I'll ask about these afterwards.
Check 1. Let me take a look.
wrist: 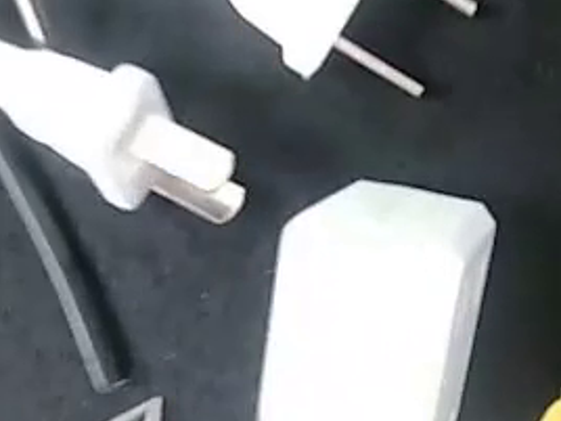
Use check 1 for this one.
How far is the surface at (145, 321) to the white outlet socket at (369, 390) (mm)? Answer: about 50 millimeters
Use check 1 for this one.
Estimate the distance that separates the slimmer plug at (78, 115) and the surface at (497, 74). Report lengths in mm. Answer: about 58 millimeters
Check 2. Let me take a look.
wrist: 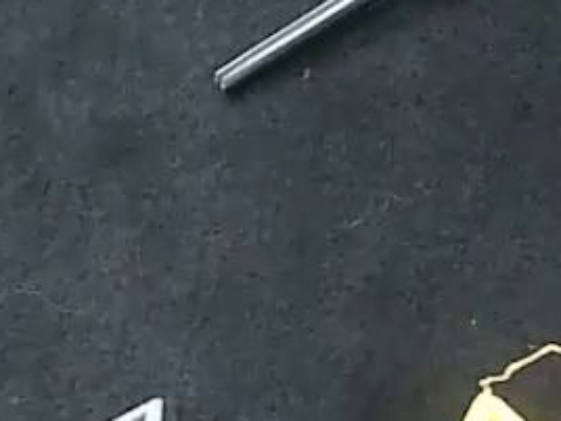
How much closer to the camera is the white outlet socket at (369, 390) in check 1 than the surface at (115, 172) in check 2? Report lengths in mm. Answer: 65 millimeters
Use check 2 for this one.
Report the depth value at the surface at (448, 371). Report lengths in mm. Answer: about 152 millimeters
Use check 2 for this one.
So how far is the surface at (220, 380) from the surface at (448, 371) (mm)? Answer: about 37 millimeters
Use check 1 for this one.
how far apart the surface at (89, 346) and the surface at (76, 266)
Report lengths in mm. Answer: about 13 millimeters
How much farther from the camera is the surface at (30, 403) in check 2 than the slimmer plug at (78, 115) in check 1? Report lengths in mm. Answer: 30 millimeters
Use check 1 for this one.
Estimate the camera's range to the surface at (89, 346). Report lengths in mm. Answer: about 147 millimeters
